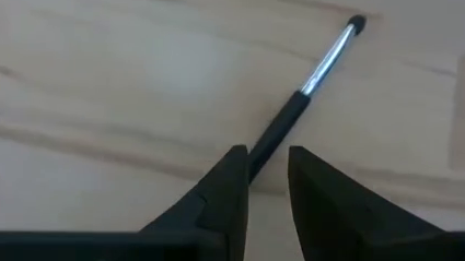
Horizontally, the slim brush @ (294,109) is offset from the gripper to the right.
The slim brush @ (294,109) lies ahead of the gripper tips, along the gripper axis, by 2.0 centimeters.
